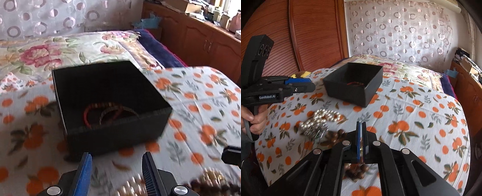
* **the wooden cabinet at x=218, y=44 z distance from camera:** 1.27 meters.
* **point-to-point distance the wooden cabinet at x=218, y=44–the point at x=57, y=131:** 1.48 meters.
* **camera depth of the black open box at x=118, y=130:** 0.19 meters.
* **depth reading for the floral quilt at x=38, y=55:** 0.98 meters.
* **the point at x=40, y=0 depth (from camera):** 1.57 meters.
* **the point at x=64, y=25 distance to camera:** 1.88 meters.
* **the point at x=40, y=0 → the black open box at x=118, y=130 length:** 1.97 meters.
